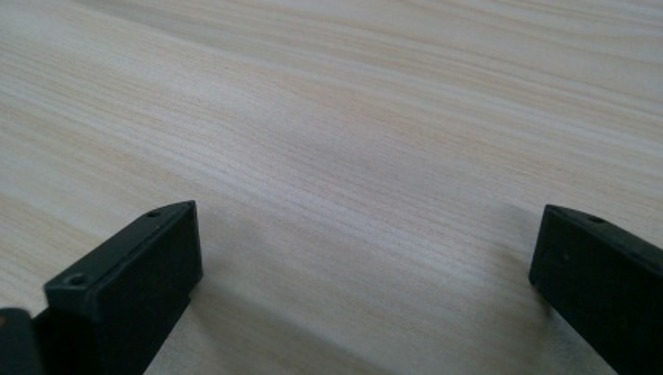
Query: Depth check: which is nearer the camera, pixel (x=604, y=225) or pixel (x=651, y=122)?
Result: pixel (x=604, y=225)
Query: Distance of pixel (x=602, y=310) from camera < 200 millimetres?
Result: yep
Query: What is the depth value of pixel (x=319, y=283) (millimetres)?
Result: 127
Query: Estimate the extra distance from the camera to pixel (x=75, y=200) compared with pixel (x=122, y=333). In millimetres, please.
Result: 82
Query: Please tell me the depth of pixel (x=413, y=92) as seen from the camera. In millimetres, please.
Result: 164
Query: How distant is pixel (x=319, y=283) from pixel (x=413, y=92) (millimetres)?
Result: 100
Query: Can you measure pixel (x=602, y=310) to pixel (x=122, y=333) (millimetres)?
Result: 99
